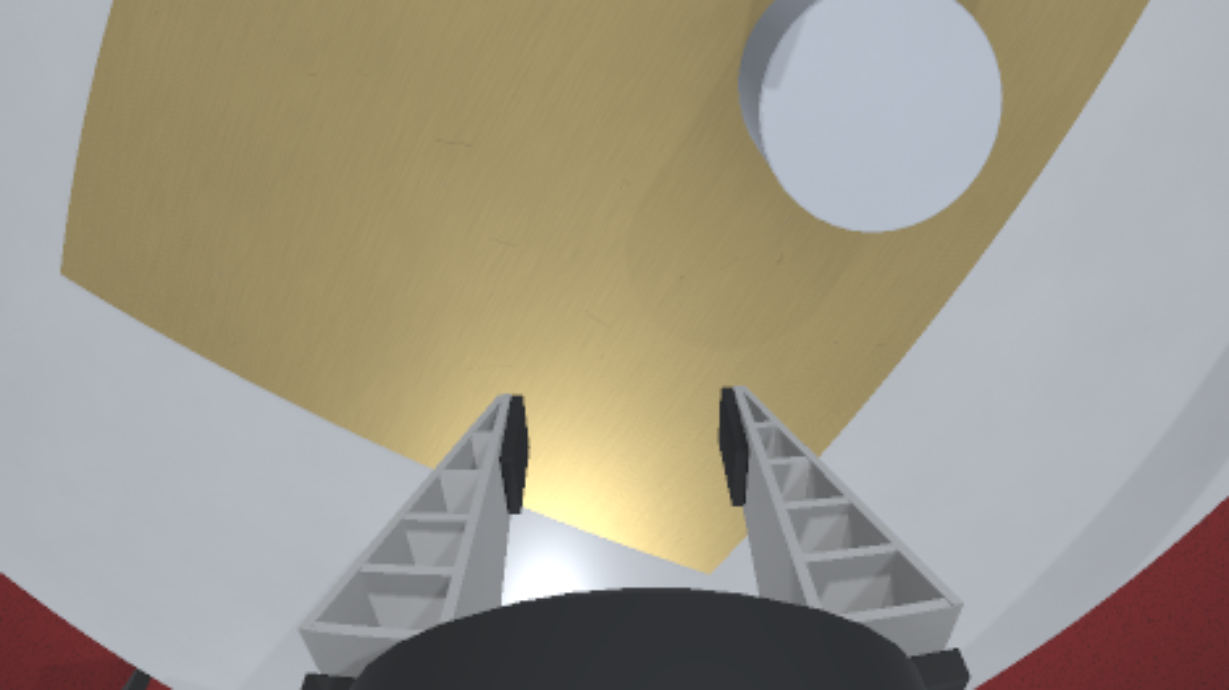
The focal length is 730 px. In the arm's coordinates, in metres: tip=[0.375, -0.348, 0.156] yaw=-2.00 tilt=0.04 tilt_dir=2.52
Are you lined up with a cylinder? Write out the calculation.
Cylinder: pixel (870, 98)
Spot straight below the gripper: (619, 271)
Error right in the picture: about 0.056 m
Error up in the picture: about 0.054 m
Picture right, in the arm's axes = (cos(yaw), sin(yaw)) = (cos(-2.00), sin(-2.00)) = (-0.416, -0.909)
Picture up, in the arm's axes = (-sin(yaw), cos(yaw)) = (0.909, -0.416)
Move = error right * picture right + error up * picture up = 0.056 * (-0.416, -0.909) + 0.054 * (0.909, -0.416) = (0.026, -0.073) m
Goal = tip + move = (0.375, -0.348) + (0.026, -0.073) = (0.401, -0.421) m
Length of the move = sqrt(0.026^2 + (-0.073)^2) = 0.077 m
Lined up (within 0.02 m)? 0.077 >= 0.02, so no
